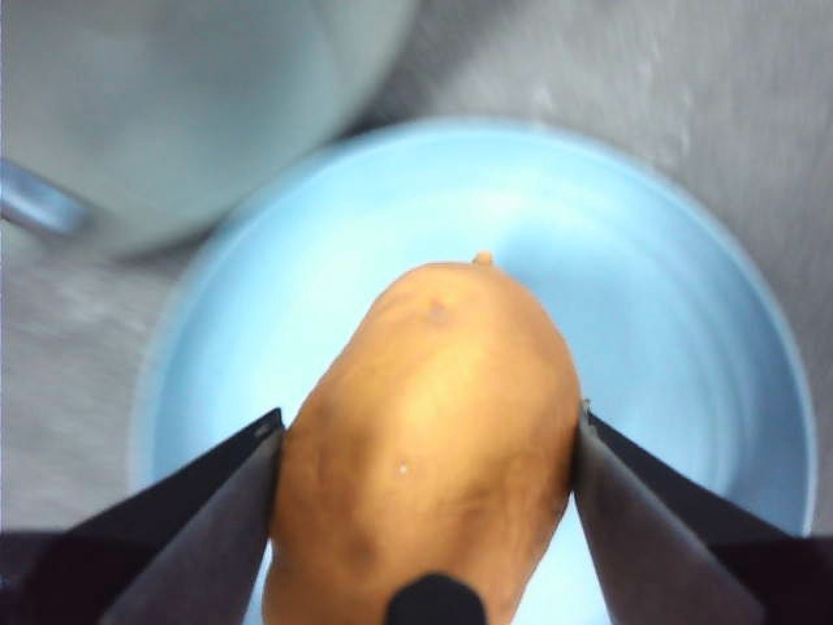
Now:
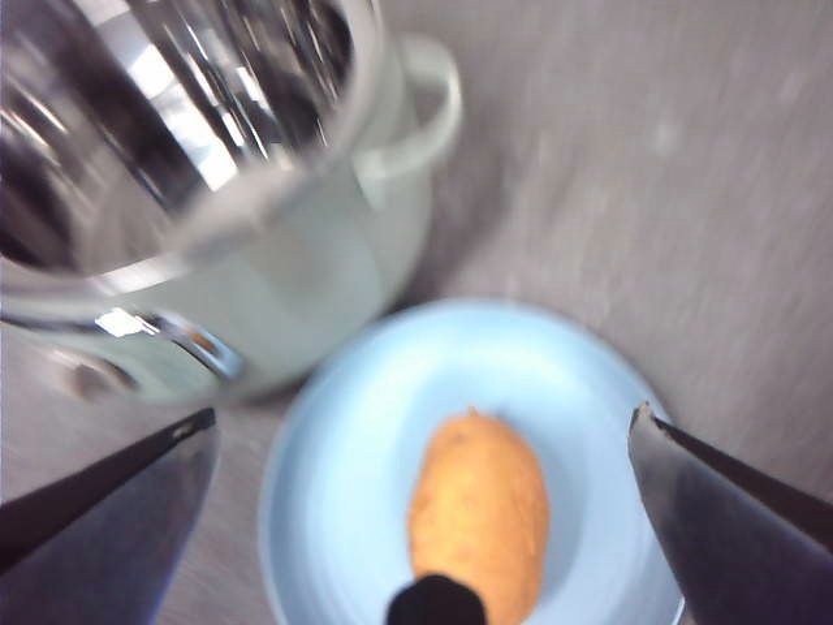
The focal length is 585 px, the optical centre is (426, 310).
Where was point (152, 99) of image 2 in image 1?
out of view
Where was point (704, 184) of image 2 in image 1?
out of view
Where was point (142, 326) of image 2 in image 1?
out of view
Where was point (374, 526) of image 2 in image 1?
hidden
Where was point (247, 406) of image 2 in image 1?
[121, 264]
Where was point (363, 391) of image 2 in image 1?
[306, 254]
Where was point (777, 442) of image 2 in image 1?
out of view
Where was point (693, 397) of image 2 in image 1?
[804, 287]
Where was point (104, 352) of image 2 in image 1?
out of view
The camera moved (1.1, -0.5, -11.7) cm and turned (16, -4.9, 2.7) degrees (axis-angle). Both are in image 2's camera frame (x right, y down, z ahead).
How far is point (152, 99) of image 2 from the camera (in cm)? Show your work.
Same point in image 1: out of view, so can't triangulate
Depth ~ 36.1 cm
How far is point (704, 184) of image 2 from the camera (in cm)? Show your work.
Same point in image 1: out of view, so can't triangulate
Depth ~ 36.3 cm
